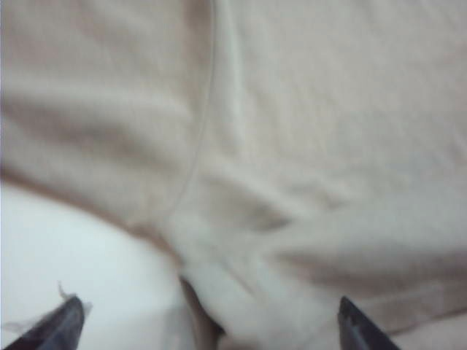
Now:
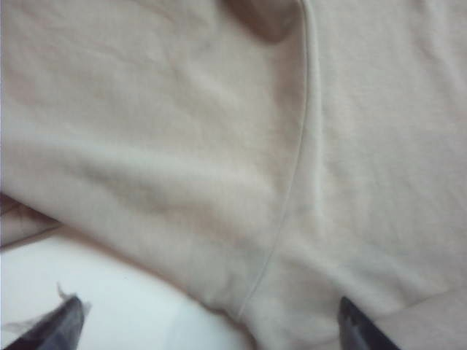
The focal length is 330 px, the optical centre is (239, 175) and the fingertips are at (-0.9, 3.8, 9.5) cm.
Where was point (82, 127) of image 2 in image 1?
out of view
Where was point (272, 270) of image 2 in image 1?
[191, 190]
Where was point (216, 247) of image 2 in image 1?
[136, 172]
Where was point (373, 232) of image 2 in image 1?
[297, 148]
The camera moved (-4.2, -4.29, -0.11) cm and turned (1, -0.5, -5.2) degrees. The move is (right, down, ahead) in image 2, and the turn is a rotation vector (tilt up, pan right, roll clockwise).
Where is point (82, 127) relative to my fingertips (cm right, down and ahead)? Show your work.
In image 1: out of view, so can't triangulate
Depth ~ 17.6 cm
Right of the camera = (x - centre x) * depth / focal length = (82 - 239) * 17.6 / 330 = -8.4 cm
Down from the camera = (y - centre y) * depth / focal length = (127 - 175) * 17.6 / 330 = -2.6 cm
From the fingertips = (right, down, depth) - fingertips = (-8.4, -2.6, 17.6) - (-0.9, 3.8, 9.5) = (-7.5, -6.4, 8.1) cm
Between the fingers? no
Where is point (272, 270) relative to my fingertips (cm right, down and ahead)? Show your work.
In image 1: (191, 190)
Lens distortion: small
With the camera's turn undone = (191, 190) rotated by (-1, 0.5, 5.2) degrees = (192, 191)
Shift in x = 192 - 272 = -80 px
Pixels from centre = 192 - 239 = -47 px
Depth = (focal length * move right - pixels from centre * move ahead) / shift = (330 * (-4.2) - (-47) * (-0.11)) / (-80) = (-1386 - 5.17) / (-80) = -1391.17 / (-80) = 17.4 cm
Right of the camera = (x - centre x) * depth / focal length = (272 - 239) * 17.4 / 330 = 1.7 cm
Down from the camera = (y - centre y) * depth / focal length = (270 - 175) * 17.4 / 330 = 5.0 cm
From the fingertips = (right, down, depth) - fingertips = (1.7, 5.0, 17.4) - (-0.9, 3.8, 9.5) = (2.6, 1.2, 7.9) cm
Between the fingers? no
